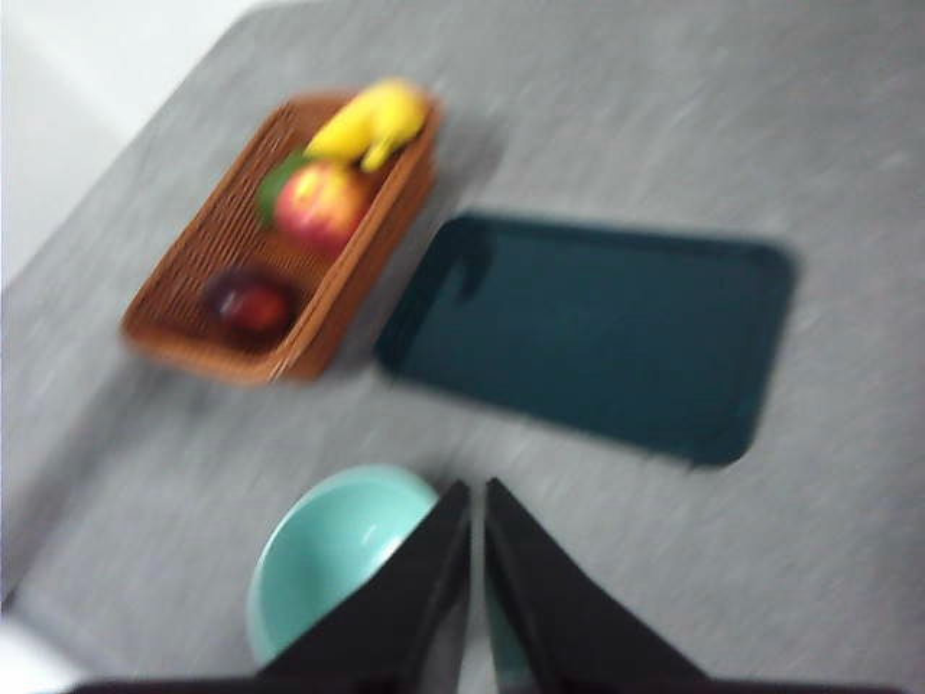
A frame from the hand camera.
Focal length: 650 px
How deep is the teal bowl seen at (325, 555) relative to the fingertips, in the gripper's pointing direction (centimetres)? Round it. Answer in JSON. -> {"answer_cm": 22}
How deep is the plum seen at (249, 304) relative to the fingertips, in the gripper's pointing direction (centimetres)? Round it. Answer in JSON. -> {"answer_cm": 37}
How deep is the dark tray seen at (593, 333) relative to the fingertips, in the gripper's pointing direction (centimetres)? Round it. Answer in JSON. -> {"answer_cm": 30}
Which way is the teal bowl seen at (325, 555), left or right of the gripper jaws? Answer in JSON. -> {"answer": "left"}
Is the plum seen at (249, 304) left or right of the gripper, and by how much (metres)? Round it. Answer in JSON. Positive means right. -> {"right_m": -0.17}
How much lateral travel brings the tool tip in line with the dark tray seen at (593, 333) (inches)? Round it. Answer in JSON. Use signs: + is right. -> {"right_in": 3}
